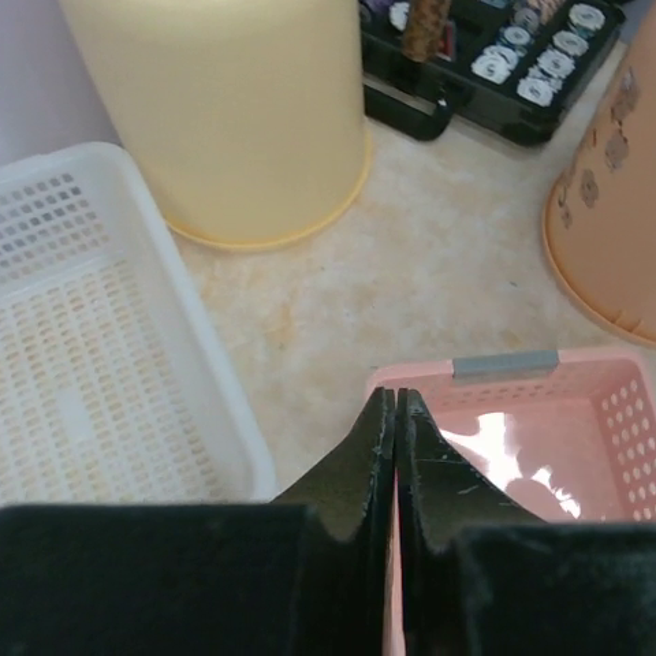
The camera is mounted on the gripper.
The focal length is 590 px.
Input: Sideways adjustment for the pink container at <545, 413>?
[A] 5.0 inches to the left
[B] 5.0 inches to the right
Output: B
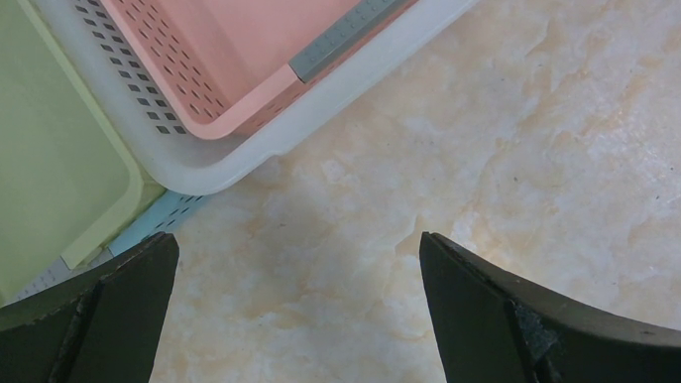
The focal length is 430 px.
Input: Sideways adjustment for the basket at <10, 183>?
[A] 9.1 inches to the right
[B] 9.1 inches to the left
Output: B
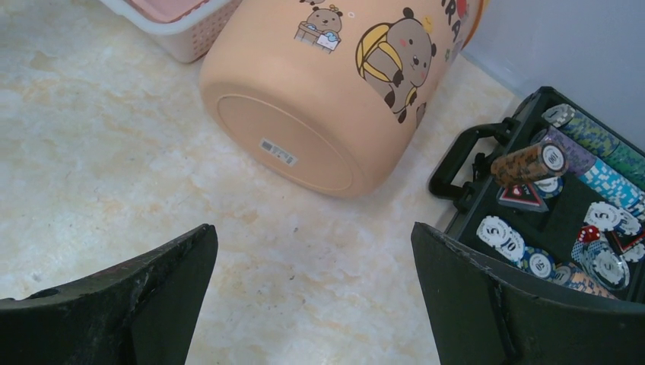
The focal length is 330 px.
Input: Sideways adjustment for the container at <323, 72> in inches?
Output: 0.2 inches to the right.
